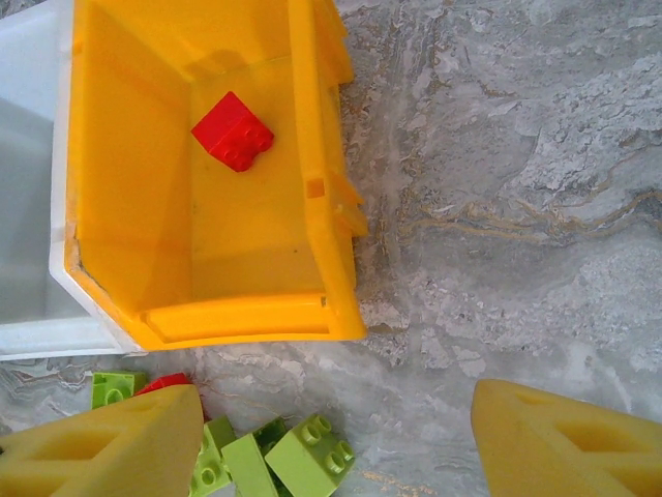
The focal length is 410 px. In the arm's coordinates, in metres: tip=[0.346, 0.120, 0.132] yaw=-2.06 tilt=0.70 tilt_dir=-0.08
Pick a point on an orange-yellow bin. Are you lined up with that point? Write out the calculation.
Orange-yellow bin: at (322, 207)
Going straight down, the gripper lands at: (411, 361)
Error right in the image ≈ -0.017 m
Error up in the image ≈ 0.059 m
Image right, in the arm's axes = (cos(yaw), sin(yaw)) = (cos(-2.06), sin(-2.06)) = (-0.470, -0.883)
Image up, in the arm's axes = (-sin(yaw), cos(yaw)) = (0.883, -0.470)
Move = error right · image right + error up · image up = -0.017 · (-0.470, -0.883) + 0.059 · (0.883, -0.470) = (0.060, -0.013) m
New position = tip + move = (0.346, 0.120) + (0.060, -0.013) = (0.406, 0.107) m
Distance to move = √(0.060² + (-0.013)²) = 0.061 m
Lined up (within 0.02 m)? 0.061 ≥ 0.02, so no
